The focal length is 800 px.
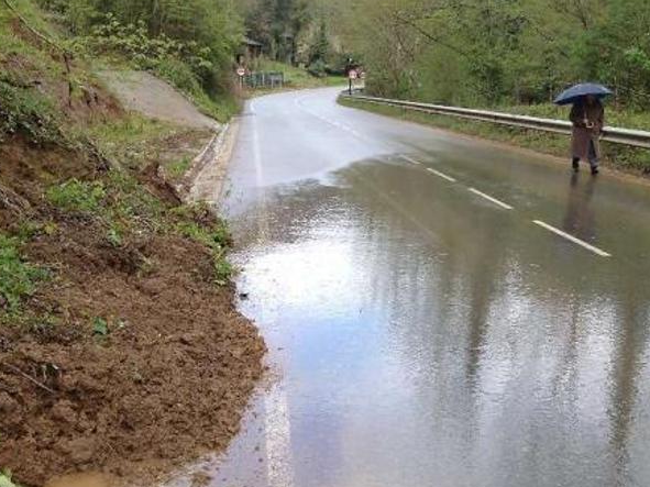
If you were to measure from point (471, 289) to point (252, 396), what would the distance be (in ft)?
10.8

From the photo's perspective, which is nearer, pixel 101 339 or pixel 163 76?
pixel 101 339

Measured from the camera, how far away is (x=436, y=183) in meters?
15.6

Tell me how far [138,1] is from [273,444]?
40.9m

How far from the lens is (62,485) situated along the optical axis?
166 inches

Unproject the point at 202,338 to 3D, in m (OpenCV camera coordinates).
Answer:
(-0.97, 0.75, 6.30)

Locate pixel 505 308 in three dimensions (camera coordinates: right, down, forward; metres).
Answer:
(1.67, 0.60, 7.42)

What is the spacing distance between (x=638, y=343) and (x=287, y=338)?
284 cm

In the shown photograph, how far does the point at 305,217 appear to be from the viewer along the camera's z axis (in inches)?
477

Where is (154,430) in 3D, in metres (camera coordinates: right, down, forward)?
(-1.02, 1.12, 4.75)

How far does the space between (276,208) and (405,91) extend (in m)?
44.5

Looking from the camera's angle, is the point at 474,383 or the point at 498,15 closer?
the point at 474,383

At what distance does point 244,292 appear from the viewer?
8.03 m

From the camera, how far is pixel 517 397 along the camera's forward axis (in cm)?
541

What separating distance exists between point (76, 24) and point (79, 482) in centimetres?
3073

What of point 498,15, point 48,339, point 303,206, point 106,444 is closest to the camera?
point 106,444

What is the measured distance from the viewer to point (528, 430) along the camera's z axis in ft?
16.1

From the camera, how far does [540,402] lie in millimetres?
5320

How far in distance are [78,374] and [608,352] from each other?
13.1 ft

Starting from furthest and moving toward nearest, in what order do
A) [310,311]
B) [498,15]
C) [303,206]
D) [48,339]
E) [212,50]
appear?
[212,50]
[498,15]
[303,206]
[310,311]
[48,339]

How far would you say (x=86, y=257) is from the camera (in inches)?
282

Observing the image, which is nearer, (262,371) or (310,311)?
(262,371)

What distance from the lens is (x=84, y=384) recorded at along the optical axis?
4.89 metres
